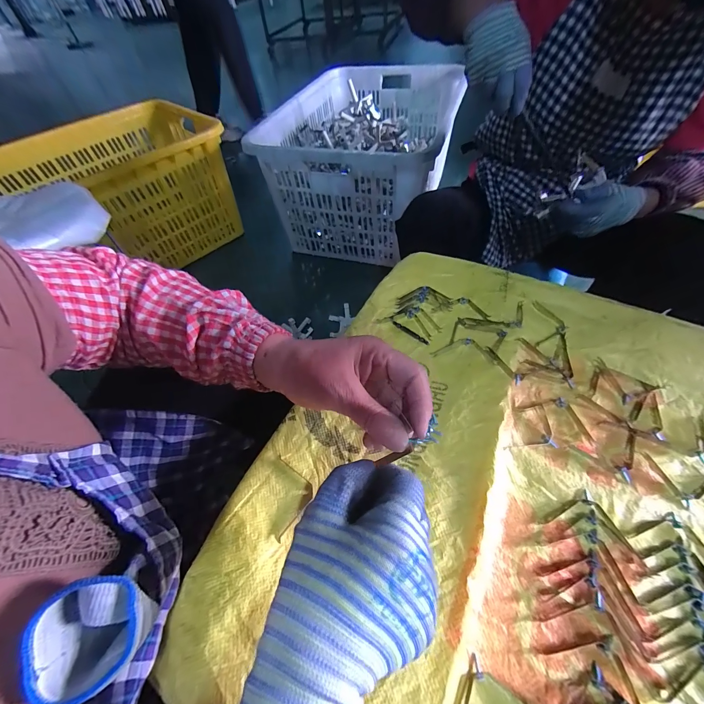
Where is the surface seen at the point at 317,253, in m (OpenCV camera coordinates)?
(-0.127, -0.359, 1.138)

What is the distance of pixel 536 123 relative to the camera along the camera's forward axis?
57.4cm

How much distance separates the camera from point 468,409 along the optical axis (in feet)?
1.17

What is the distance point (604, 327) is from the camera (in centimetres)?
41.3

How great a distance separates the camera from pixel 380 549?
157 mm

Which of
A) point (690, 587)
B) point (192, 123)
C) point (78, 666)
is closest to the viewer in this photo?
point (78, 666)

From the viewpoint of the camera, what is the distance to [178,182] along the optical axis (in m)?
1.00

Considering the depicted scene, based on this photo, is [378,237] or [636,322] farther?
[378,237]

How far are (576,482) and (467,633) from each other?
0.17 meters

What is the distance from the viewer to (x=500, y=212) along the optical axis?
0.70 meters

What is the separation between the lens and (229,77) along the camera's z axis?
1.54 m

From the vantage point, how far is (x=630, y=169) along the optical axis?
0.63 metres

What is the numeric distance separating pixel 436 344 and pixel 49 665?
1.358 ft

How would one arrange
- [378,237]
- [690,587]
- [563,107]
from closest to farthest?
[690,587] → [563,107] → [378,237]

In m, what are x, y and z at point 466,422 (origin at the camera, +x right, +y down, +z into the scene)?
(0.128, 0.079, 0.348)

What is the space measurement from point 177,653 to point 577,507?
371 millimetres

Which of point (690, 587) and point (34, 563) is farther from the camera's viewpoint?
point (690, 587)

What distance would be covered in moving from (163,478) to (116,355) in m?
0.18

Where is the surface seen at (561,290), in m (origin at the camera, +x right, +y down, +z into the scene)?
(0.300, -0.088, 0.446)

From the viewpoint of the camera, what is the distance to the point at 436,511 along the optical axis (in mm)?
294

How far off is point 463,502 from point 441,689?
0.13 meters

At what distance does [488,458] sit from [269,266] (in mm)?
1101

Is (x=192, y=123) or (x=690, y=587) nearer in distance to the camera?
(x=690, y=587)
